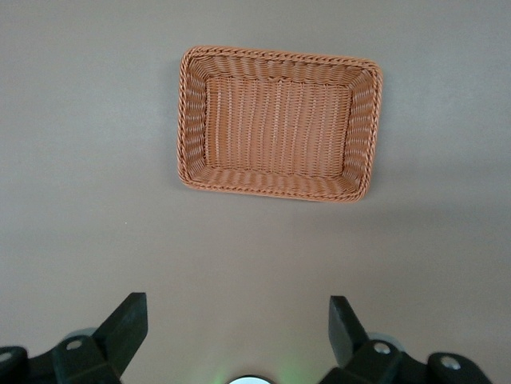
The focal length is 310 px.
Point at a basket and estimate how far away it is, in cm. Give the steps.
Location: (281, 124)
Edge pixels: (178, 116), (376, 132)
Size in pixels = sqrt((376 - 178)^2 + (132 - 116)^2) = 199 px
True size: about 34.2 cm
Depth = focal length * true size / size in pixels = 310 * 34.2 / 199 = 53.3 cm
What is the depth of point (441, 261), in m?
0.63
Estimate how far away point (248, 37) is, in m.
0.56
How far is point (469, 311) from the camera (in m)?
0.65
